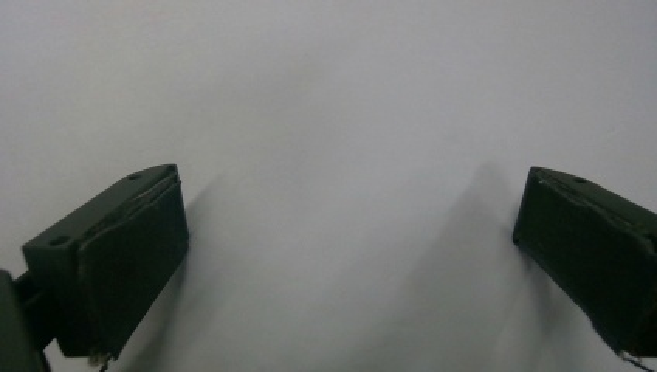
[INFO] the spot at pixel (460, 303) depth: 10cm.
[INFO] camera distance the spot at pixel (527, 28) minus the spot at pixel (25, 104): 3cm.
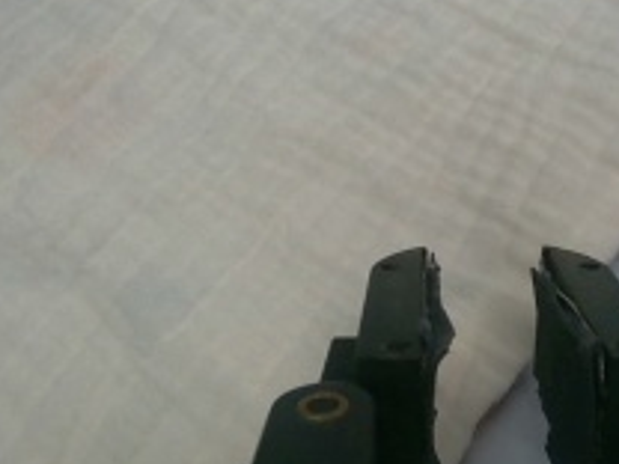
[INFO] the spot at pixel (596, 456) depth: 7cm.
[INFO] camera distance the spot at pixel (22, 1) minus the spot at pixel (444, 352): 10cm.
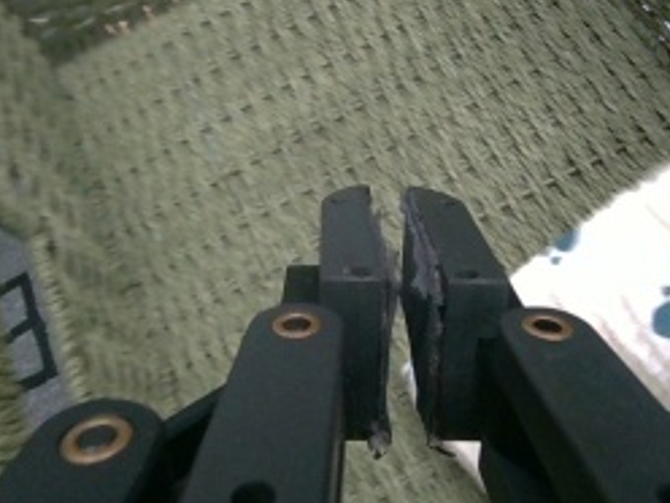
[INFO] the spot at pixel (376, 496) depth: 21cm.
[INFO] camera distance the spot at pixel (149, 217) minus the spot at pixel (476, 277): 18cm.
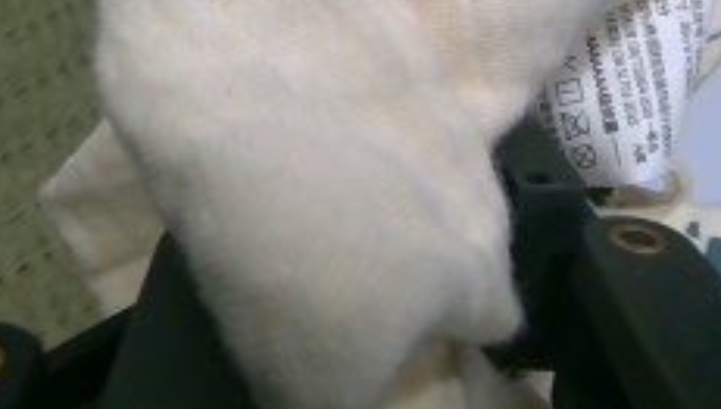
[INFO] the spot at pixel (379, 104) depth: 8cm.
